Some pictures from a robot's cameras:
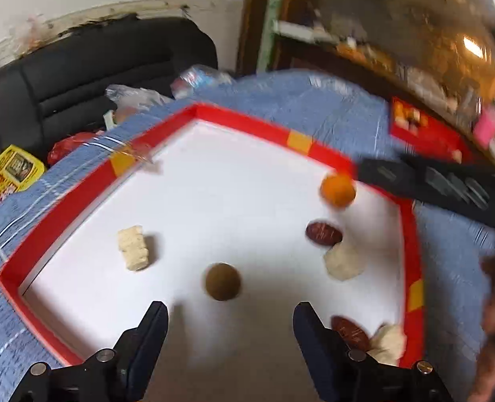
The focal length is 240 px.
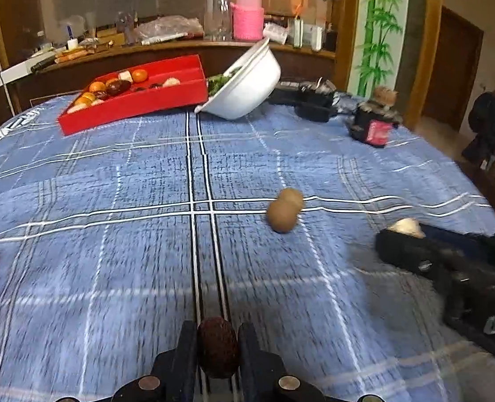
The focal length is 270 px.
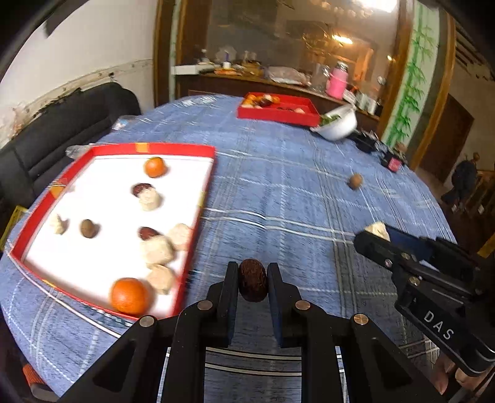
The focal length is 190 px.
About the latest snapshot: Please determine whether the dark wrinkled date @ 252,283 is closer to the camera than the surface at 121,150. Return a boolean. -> True
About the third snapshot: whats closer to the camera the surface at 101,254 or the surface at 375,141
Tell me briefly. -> the surface at 101,254
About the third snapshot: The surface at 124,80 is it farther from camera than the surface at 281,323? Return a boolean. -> True
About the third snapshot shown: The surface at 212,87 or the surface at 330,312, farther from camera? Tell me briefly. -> That would be the surface at 212,87.
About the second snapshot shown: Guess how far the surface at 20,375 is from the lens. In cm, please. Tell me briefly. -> Roughly 9.4 cm.
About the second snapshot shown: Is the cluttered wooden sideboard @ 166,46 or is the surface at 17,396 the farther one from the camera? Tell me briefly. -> Looks like the cluttered wooden sideboard @ 166,46.
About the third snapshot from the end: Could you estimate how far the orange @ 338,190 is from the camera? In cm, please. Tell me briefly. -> I'd say 19.8 cm.
